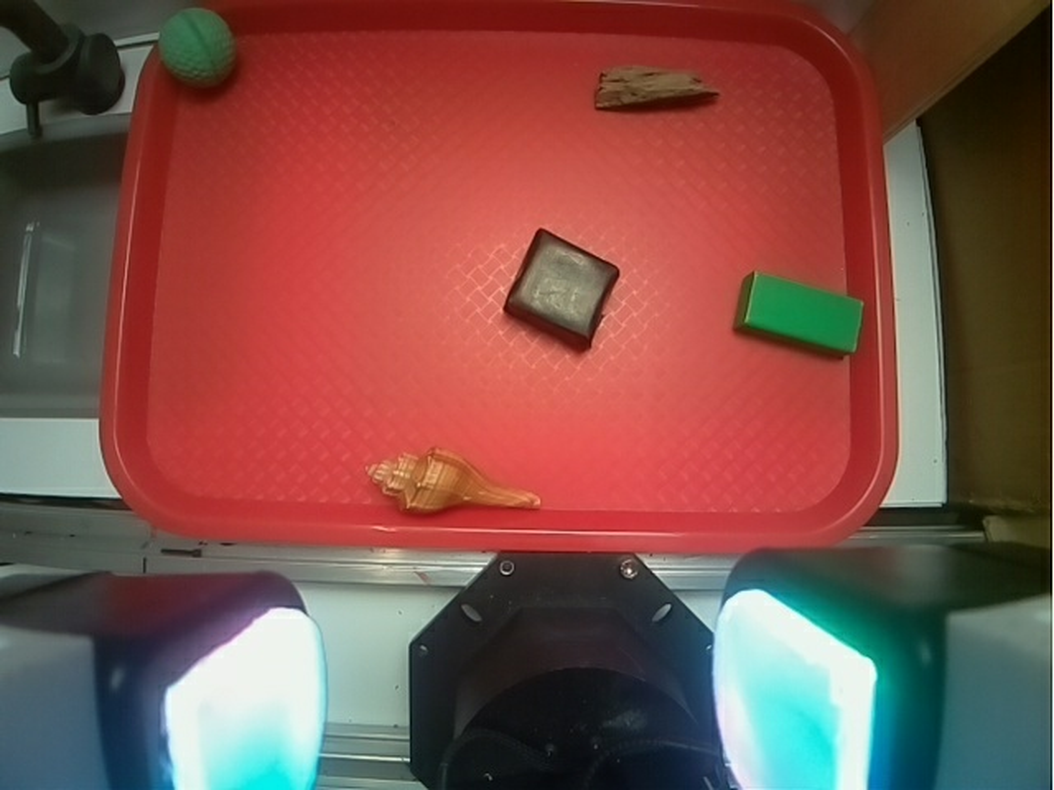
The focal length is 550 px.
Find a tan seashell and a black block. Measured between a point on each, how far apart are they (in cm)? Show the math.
Tan seashell: at (442, 481), depth ≈ 26.0 cm
Black block: at (560, 288), depth ≈ 27.0 cm
Offset in the image plane ≈ 11.0 cm
Depth offset = 27.0 − 26.0 = 1.0 cm
Total distance = √(offset in the image plane² + depth offset²) = √(11.0² + 1.0²) = 11.0 cm
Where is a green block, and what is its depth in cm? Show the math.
Position in the image: (799, 315)
Opposite edges: (740, 299), (860, 329)
Span in the image = √((860 − 740)² + (329 − 299)²) = 124 px
Real span ≈ 6.4 cm
Depth = focal length × real span / span in the image = 550 × 6.4 / 124 = 28.4 cm
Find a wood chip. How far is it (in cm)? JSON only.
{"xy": [654, 86], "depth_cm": 29.0}
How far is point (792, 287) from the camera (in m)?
0.273
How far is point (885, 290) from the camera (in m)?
0.271
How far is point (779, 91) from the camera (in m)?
0.295
